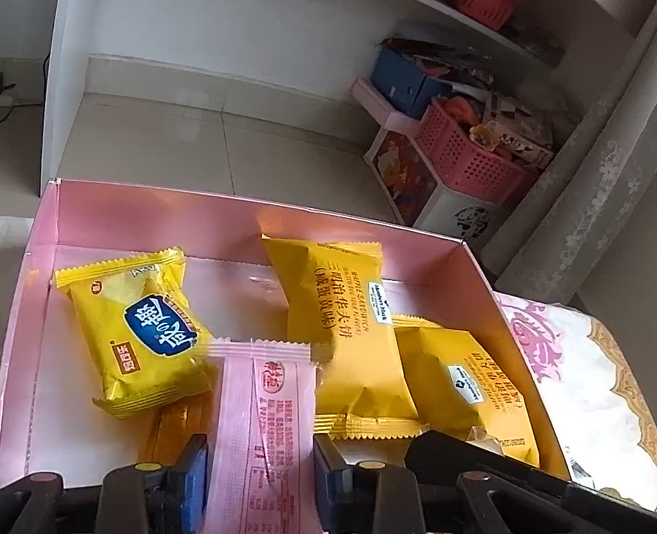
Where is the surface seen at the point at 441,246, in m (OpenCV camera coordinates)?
(0.074, -0.015, 0.308)

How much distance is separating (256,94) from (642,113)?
2.687ft

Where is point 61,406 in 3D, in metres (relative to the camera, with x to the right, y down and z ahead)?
(-0.110, 0.056, 0.170)

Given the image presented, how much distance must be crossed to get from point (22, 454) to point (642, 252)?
101.4 centimetres

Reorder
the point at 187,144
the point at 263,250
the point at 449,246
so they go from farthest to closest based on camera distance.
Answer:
the point at 187,144 → the point at 449,246 → the point at 263,250

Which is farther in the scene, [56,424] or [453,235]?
[453,235]

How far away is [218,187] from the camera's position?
0.865 meters

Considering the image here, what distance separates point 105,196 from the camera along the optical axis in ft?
0.715

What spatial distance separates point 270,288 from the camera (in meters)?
0.268

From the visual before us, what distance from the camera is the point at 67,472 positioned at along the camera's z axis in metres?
0.152

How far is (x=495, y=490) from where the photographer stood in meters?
0.086

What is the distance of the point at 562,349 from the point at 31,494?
0.398 metres

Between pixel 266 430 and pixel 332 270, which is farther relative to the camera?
pixel 332 270

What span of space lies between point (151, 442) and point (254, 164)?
2.792ft

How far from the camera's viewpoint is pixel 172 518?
9.0 centimetres

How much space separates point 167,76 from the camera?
97.7 cm

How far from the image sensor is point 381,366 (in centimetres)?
20.9

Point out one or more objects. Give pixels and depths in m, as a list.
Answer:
- pink box (108, 206): 0.222 m
- long pink snack packet (263, 438): 0.132 m
